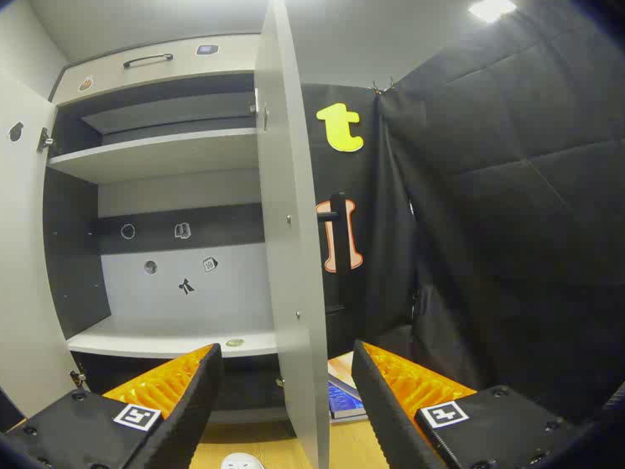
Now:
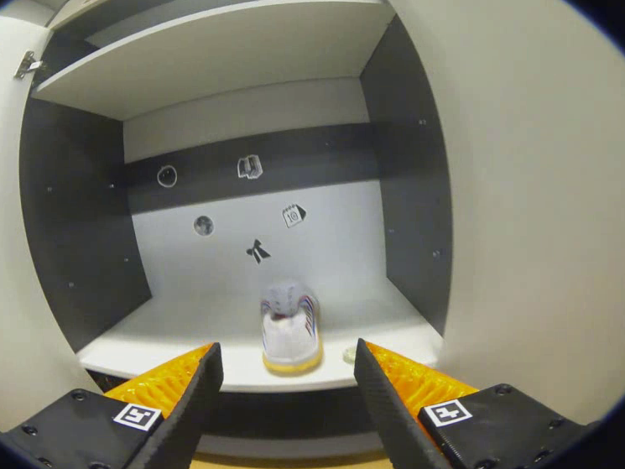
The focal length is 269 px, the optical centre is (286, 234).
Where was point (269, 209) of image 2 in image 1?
[194, 259]
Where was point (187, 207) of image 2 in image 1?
[140, 253]
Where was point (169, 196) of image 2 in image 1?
[127, 245]
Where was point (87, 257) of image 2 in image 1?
[75, 280]
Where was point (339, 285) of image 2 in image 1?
[237, 312]
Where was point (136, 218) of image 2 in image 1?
[104, 257]
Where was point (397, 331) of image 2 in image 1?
[260, 334]
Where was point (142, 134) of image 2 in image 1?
[111, 198]
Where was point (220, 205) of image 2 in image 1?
[162, 254]
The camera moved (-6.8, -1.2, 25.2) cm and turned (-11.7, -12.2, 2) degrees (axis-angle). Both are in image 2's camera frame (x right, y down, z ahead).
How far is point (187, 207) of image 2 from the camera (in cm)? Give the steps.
In image 1: (140, 253)
Lens distortion: too large to triangulate
Depth ≈ 47.0 cm
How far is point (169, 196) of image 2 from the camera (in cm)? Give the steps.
In image 1: (127, 245)
Lens distortion: too large to triangulate
Depth ≈ 46.8 cm
